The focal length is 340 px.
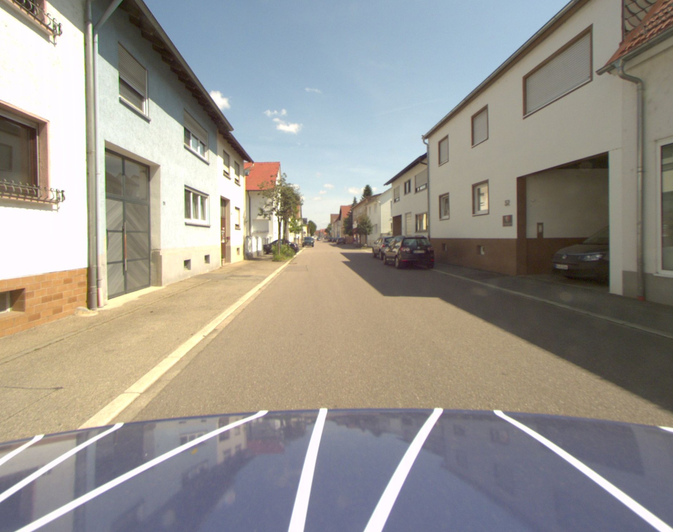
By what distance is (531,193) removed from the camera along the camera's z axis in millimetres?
11798

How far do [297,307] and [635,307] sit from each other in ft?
24.2

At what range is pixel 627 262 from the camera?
308 inches

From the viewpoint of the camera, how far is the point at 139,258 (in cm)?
930

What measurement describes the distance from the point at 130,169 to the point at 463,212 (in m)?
13.5

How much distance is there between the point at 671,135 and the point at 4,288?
11.8 m

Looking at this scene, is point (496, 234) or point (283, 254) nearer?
point (496, 234)

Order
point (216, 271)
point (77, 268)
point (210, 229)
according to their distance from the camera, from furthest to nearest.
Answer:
1. point (216, 271)
2. point (210, 229)
3. point (77, 268)

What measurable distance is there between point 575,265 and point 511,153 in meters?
4.64

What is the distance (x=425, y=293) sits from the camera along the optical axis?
1009cm

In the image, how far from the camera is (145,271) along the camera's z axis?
958 cm

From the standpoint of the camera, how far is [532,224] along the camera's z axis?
39.0 ft

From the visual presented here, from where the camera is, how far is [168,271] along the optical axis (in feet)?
33.8

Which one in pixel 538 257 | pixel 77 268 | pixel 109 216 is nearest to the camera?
pixel 77 268

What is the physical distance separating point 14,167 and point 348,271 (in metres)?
12.0

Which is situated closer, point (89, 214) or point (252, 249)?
point (89, 214)

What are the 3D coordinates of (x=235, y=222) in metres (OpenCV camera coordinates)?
(-6.02, -2.63, 19.77)

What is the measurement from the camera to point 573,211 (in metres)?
11.9

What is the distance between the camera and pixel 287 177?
22198 mm

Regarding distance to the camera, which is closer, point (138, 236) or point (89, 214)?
point (89, 214)

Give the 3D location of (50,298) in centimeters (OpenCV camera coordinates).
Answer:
(-493, 54, 570)

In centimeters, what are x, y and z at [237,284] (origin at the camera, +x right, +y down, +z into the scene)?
(-350, 62, 1180)

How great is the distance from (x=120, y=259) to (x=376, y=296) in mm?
6634
